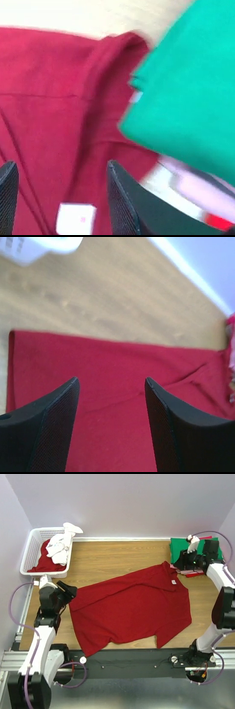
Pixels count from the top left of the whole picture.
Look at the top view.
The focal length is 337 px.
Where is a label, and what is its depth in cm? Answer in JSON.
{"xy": [76, 221], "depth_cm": 26.6}
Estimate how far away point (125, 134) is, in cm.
21.0
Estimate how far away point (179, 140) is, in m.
0.19
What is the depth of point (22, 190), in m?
0.28
